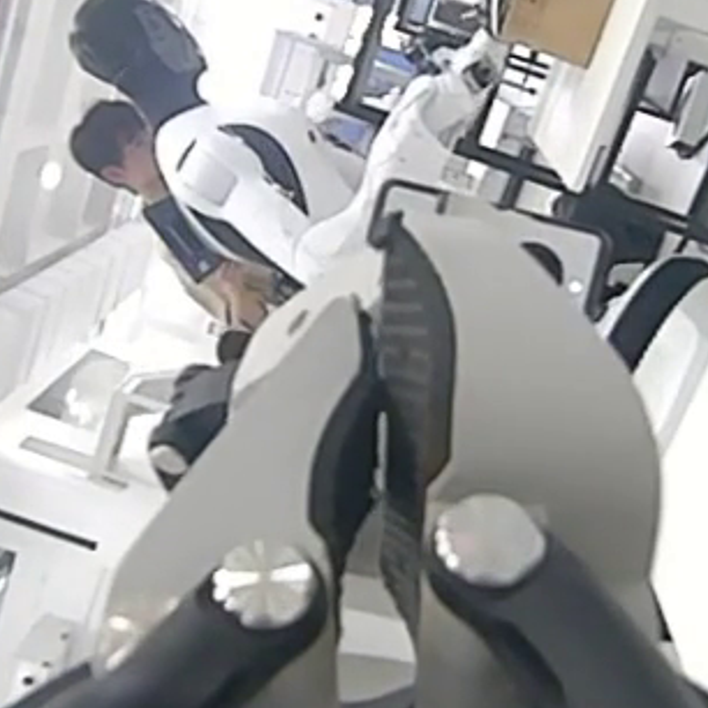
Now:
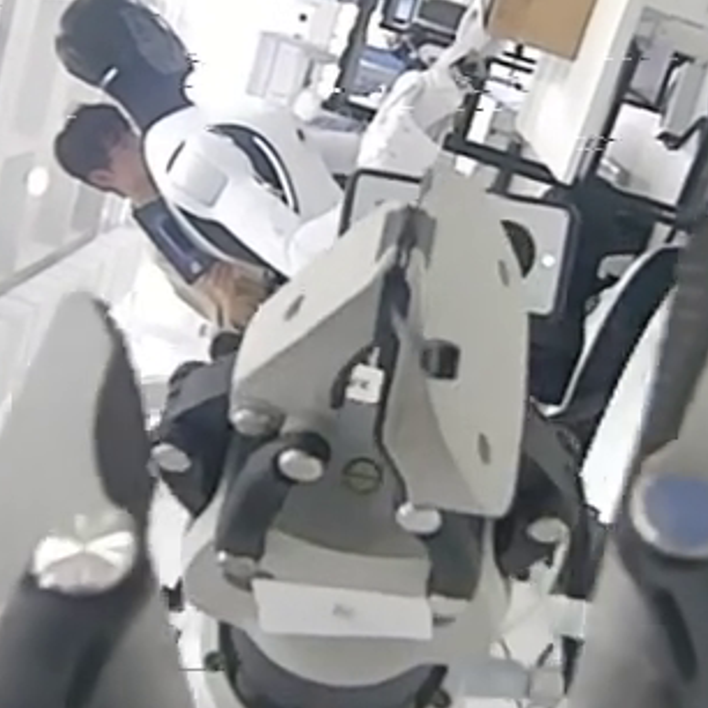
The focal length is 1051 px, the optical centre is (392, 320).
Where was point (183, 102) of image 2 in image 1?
[196, 101]
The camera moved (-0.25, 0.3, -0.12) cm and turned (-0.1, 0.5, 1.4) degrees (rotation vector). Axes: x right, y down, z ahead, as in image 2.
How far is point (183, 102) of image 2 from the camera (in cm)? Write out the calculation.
In image 1: (196, 101)
Lens distortion: small
With the camera's turn undone = (196, 101) rotated by (0.1, -0.5, -1.4) degrees = (181, 104)
Shift in x = 181 - 183 = -2 px, too small to triangulate
Estimated depth ~ 186.3 cm
